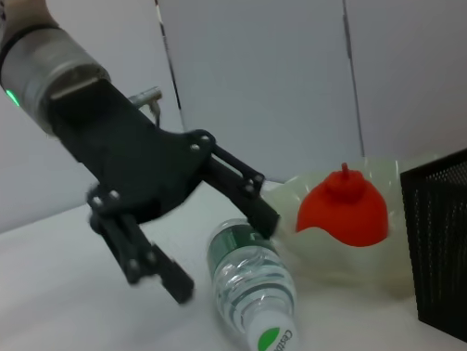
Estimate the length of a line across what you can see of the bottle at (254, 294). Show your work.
True size ≈ 6.0 cm
Edges: (217, 305), (293, 284)
Apparent size = sqrt((293 - 217)^2 + (305 - 284)^2) = 79 px
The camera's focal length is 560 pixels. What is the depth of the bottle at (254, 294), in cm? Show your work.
Distance from the camera = focal length * true size / apparent size = 560 * 6.0 / 79 = 42.5 cm
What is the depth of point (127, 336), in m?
0.460
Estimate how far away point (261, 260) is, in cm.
41.1
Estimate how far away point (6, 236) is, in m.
0.809
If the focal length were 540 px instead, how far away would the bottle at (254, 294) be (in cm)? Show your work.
Distance from the camera = focal length * true size / apparent size = 540 * 6.0 / 79 = 41.0 cm
